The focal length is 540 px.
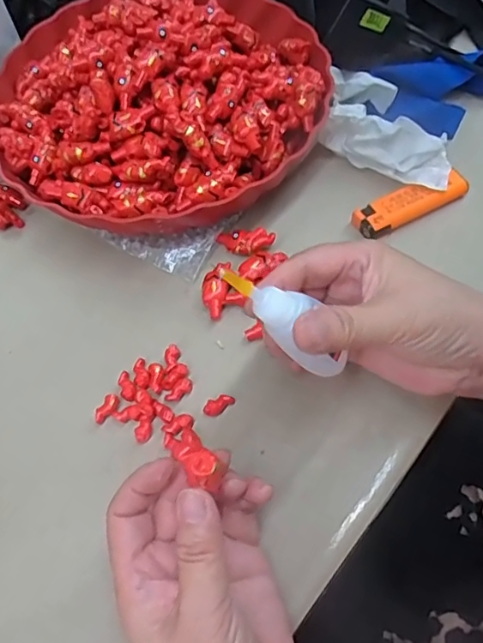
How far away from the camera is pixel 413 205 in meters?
0.369

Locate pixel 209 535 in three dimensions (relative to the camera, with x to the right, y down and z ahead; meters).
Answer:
(-0.014, 0.091, 0.233)

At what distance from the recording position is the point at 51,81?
0.368m

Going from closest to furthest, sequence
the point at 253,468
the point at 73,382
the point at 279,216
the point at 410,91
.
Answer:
the point at 253,468
the point at 73,382
the point at 279,216
the point at 410,91

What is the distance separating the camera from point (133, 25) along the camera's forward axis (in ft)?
1.195

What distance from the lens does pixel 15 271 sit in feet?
1.254

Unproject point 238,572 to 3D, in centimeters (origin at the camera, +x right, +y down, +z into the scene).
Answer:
(-0.2, 11.9, 25.9)

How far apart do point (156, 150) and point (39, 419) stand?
0.181 meters

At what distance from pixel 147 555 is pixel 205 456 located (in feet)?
0.178

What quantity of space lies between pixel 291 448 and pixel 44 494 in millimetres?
141

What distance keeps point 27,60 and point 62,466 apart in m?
0.319

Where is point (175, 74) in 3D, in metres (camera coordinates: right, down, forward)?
(-0.044, -0.164, 0.353)

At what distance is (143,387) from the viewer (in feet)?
1.063

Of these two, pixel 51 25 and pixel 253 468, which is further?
pixel 51 25

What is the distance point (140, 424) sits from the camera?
31.4cm

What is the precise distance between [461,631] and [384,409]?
0.153 metres

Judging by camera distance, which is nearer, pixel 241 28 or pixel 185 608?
pixel 185 608

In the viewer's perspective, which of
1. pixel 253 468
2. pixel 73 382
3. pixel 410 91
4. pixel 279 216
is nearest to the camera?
pixel 253 468

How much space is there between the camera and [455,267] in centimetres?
35.9

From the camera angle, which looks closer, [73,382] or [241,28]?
[73,382]

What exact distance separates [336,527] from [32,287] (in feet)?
0.822

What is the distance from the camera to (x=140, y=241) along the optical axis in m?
0.379

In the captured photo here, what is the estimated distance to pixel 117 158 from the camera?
350mm
